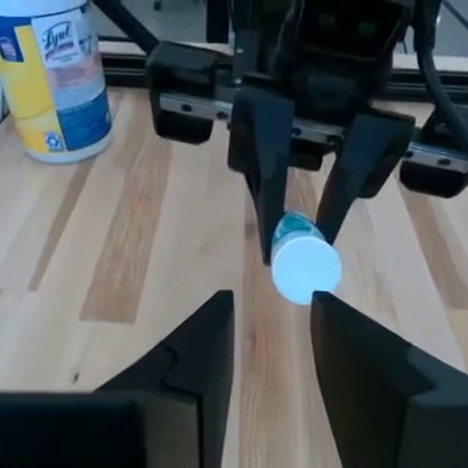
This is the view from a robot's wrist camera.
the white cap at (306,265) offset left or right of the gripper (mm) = right: 14
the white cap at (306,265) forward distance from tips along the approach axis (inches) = 1.3
